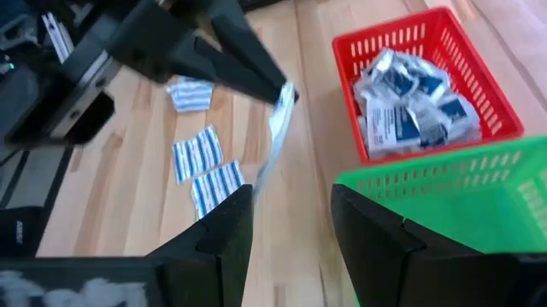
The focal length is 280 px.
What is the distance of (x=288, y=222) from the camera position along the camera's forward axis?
27.3cm

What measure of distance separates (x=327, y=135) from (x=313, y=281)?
149mm

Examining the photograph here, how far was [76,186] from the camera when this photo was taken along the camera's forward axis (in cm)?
39.0

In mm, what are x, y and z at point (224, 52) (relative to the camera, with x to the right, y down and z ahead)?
(-22, -45, 125)

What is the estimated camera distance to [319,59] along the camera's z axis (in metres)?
0.363

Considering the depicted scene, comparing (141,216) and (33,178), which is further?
(33,178)

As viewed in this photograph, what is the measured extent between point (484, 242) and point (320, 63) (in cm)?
25.6

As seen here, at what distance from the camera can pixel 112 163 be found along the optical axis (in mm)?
391

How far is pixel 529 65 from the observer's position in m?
0.272

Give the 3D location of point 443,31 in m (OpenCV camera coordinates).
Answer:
(0.168, -0.119, 0.271)

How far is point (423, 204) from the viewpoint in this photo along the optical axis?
0.789ft

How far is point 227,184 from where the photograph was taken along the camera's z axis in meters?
0.313

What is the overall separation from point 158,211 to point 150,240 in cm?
3.2

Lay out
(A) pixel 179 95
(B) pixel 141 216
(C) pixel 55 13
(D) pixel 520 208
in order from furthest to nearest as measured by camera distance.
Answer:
(C) pixel 55 13
(A) pixel 179 95
(B) pixel 141 216
(D) pixel 520 208

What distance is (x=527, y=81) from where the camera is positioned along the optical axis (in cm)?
26.5

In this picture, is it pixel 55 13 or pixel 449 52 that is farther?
pixel 55 13

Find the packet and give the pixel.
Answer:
(275,141)

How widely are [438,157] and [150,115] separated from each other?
373mm
